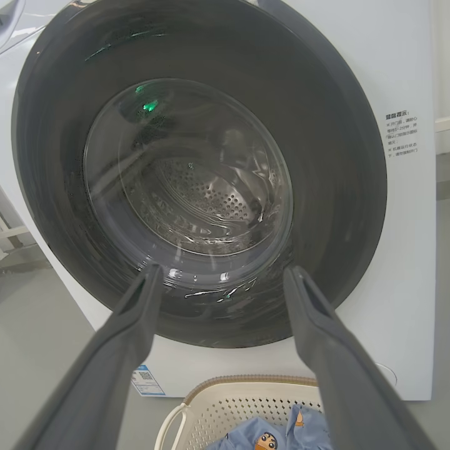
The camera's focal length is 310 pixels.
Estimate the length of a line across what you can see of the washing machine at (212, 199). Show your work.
Actual size ≈ 60.3 cm
Opposite edges: (10, 199), (435, 199)
Size in the image = 435 − 10 = 425 px
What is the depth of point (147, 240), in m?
0.52
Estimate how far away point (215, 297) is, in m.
0.47
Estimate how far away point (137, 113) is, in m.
0.39
